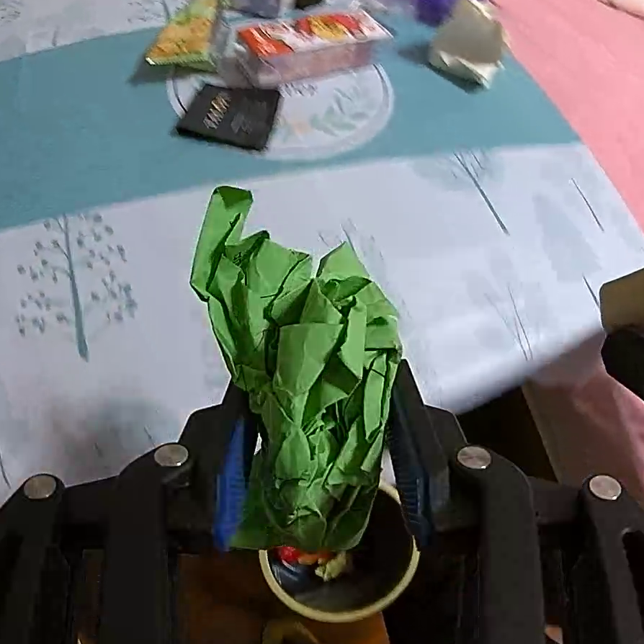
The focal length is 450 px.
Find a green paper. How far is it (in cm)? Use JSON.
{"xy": [310, 345], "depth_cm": 9.3}
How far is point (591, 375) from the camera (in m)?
0.480
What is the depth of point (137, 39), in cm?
38.2
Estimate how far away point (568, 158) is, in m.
0.395
